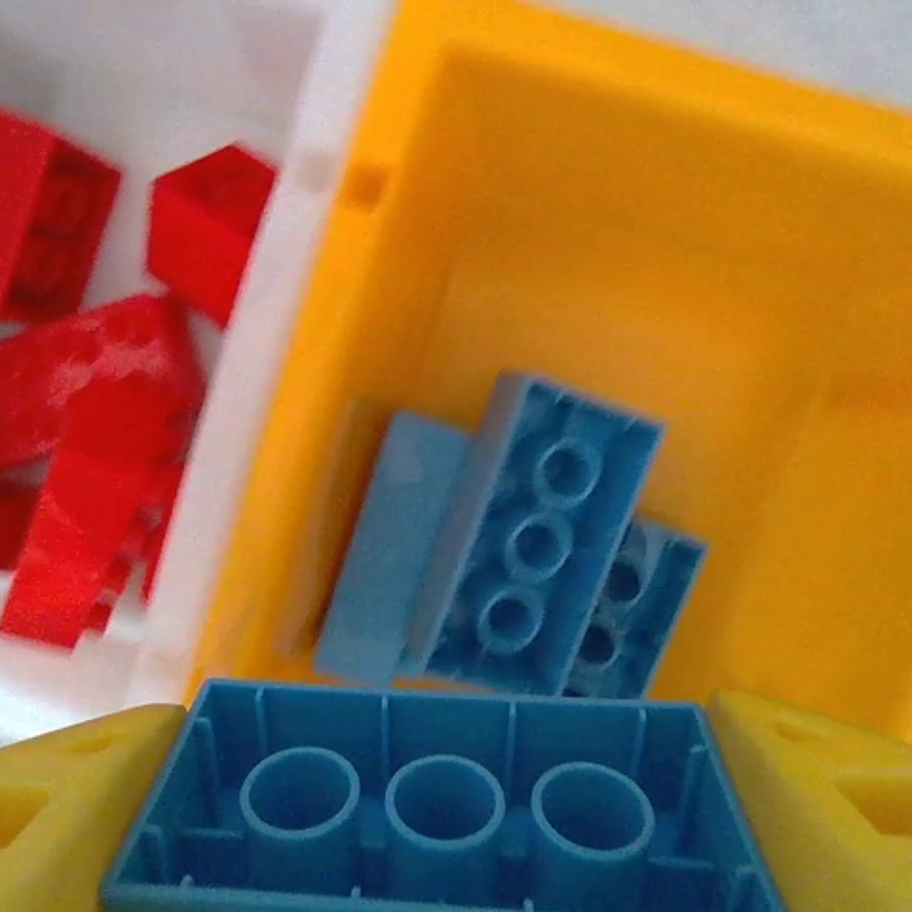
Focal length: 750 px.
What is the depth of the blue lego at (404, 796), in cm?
7.7
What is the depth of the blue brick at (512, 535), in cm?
15.5
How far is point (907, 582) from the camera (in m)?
0.129
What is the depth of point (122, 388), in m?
0.178
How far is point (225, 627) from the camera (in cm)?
12.7
